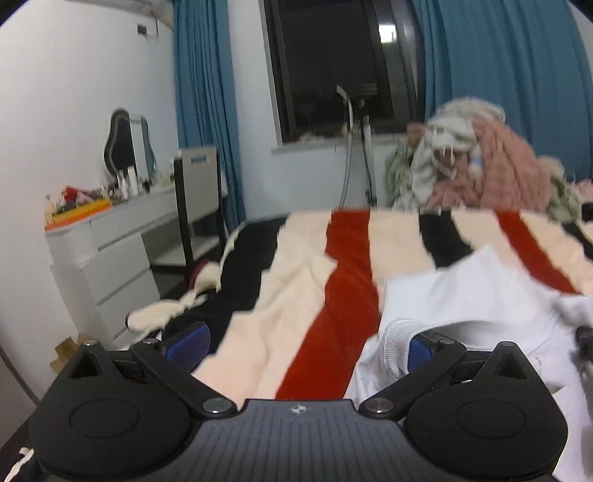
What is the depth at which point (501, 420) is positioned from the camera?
0.044 m

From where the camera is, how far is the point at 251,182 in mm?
2019

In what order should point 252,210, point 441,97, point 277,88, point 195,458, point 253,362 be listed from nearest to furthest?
1. point 195,458
2. point 253,362
3. point 441,97
4. point 277,88
5. point 252,210

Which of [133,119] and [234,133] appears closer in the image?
[133,119]

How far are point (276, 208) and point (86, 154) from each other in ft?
4.564

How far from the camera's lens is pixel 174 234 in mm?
1632

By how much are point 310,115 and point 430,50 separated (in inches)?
38.95

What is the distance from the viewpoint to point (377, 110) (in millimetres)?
1681

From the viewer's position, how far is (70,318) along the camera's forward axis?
1.080 metres

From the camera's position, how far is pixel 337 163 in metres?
1.758

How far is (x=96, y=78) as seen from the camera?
1.023 metres

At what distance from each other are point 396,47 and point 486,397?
7.024 ft

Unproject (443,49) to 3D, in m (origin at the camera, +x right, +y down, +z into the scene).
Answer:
(0.891, -1.308, 1.179)

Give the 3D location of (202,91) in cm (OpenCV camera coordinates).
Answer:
(-74.9, -126.7, 171.3)

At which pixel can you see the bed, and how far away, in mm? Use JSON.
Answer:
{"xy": [307, 281], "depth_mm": 390}

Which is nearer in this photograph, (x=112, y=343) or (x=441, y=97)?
(x=112, y=343)

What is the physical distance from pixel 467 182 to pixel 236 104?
1.664 m

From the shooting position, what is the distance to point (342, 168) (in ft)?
5.742
